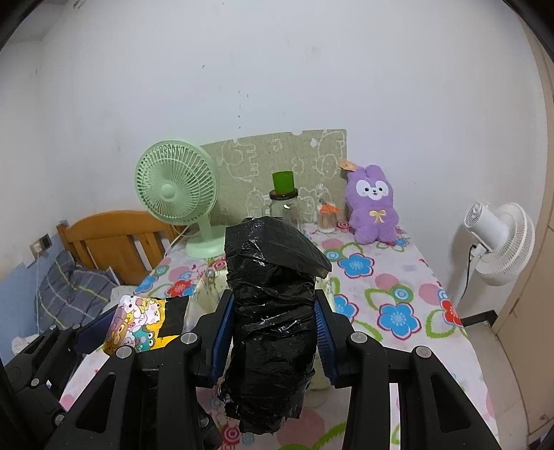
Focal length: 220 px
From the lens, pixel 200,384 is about 60mm away.
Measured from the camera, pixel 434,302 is 318mm away.
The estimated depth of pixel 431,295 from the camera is 334mm.
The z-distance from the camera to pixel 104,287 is 740mm.
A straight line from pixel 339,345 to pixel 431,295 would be 390mm long.
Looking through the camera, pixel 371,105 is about 519mm away.
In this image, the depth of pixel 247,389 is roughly 72mm.
